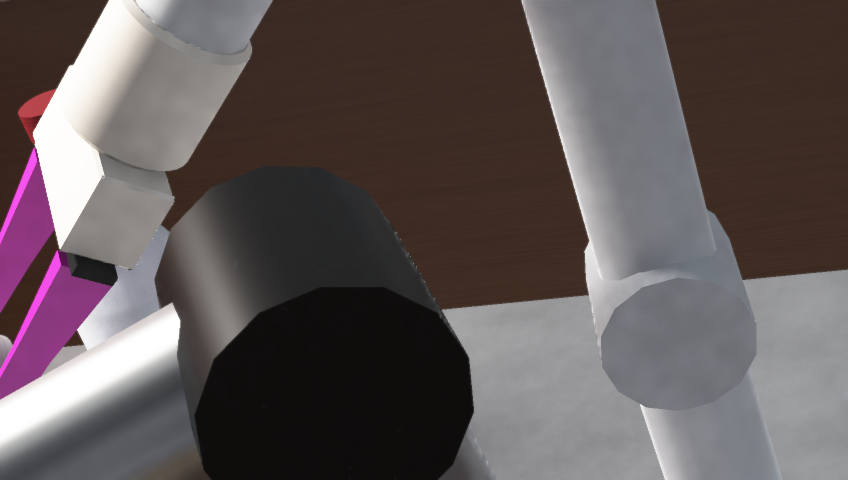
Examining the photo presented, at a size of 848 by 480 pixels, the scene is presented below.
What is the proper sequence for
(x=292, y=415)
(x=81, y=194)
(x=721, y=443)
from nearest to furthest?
(x=292, y=415)
(x=81, y=194)
(x=721, y=443)

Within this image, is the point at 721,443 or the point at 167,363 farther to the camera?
the point at 721,443

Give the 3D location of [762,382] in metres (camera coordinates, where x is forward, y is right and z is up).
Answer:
(1.125, 0.199, -0.084)

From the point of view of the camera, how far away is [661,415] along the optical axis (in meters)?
0.892

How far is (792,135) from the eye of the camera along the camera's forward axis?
3.165m

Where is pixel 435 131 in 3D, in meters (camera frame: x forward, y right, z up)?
(3.608, 0.022, 0.204)

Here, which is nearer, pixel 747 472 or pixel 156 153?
pixel 156 153

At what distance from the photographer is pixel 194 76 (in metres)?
0.786

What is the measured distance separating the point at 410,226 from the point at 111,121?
8.304 ft

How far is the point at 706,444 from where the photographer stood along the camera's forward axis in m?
0.893

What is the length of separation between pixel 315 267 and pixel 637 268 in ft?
1.253

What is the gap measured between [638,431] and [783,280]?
0.515ft

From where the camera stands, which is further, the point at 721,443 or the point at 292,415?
the point at 721,443

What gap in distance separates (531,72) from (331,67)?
523 mm

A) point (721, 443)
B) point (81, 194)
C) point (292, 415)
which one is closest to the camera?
point (292, 415)

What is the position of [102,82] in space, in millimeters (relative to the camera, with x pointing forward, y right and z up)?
(793, -133, 65)

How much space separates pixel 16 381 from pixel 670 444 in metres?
0.303

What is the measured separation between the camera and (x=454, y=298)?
3074 mm

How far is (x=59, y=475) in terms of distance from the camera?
0.516 m

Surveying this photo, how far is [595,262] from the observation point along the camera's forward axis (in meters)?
0.892

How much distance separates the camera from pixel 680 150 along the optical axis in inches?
32.65

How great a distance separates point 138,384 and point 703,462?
444mm

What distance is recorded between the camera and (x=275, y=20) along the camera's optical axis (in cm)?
435.4
